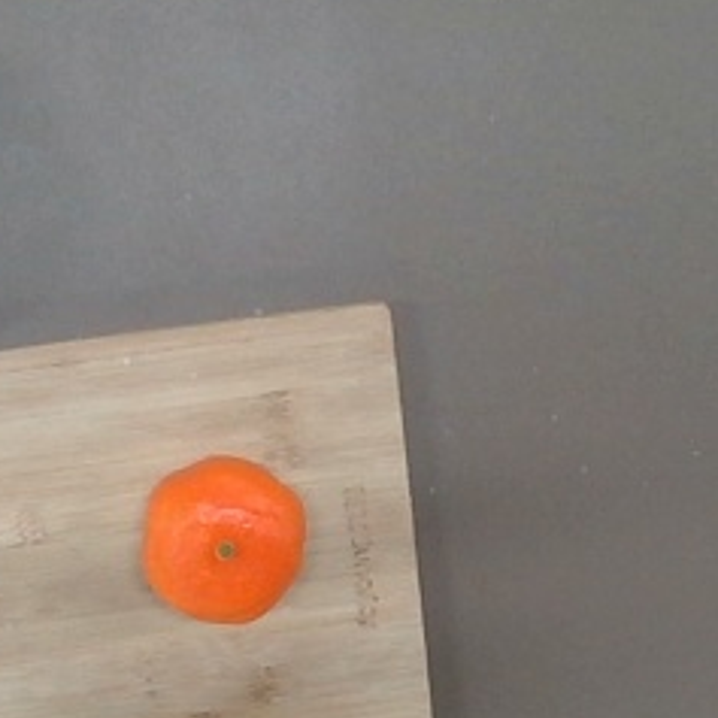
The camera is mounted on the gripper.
**Question:** If the orange near (x=219, y=519) gets towed away from the middle of the image, which side goes first, right or left?
**Answer:** Left

**Question:** Would a gripper starting at the right edge of the image have less or more risk of hitting the orange near (x=219, y=519) than one at the left edge?
**Answer:** Less

